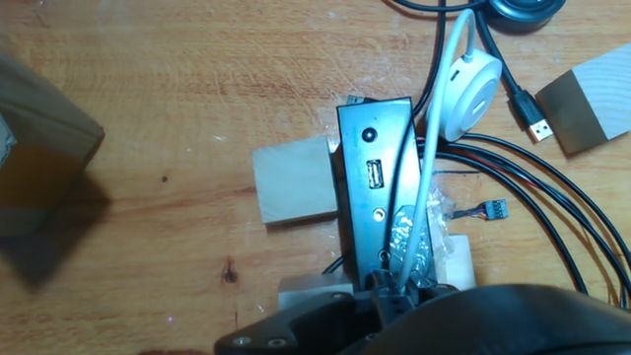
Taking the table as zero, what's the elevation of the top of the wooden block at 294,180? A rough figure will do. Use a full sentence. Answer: Measured up from the table, the highest point of the wooden block at 294,180 is at 51 mm.
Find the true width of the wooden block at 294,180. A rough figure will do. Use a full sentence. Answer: The span of the wooden block at 294,180 from edge to edge is 48 mm.
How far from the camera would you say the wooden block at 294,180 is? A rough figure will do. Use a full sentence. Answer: Along the camera's viewing axis, the wooden block at 294,180 is 277 mm out.
